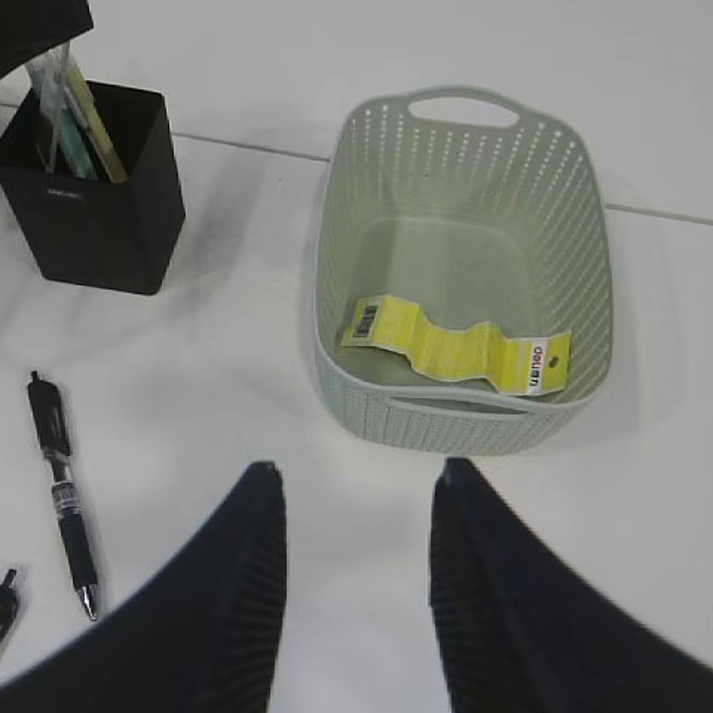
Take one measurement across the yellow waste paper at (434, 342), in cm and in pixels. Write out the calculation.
True size: about 12.9 cm
Edge pixels: (351, 325), (566, 369)
Size in pixels = sqrt((566 - 351)^2 + (369 - 325)^2) = 219 px
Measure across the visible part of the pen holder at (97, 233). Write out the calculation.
True size: about 9.7 cm
Edge pixels: (12, 206), (177, 176)
Size in pixels = sqrt((177 - 12)^2 + (206 - 176)^2) = 168 px
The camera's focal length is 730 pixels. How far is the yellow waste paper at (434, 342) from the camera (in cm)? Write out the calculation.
Distance = focal length * true size / size in pixels = 730 * 12.9 / 219 = 43.0 cm
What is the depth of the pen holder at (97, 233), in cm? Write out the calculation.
Distance = focal length * true size / size in pixels = 730 * 9.7 / 168 = 42.1 cm
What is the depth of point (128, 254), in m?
0.431
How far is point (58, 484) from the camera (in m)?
0.384
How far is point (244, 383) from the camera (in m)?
0.435
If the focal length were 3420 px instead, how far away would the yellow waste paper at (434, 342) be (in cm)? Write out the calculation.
Distance = focal length * true size / size in pixels = 3420 * 12.9 / 219 = 201.5 cm
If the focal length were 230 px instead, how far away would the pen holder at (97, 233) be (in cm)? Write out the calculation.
Distance = focal length * true size / size in pixels = 230 * 9.7 / 168 = 13.3 cm
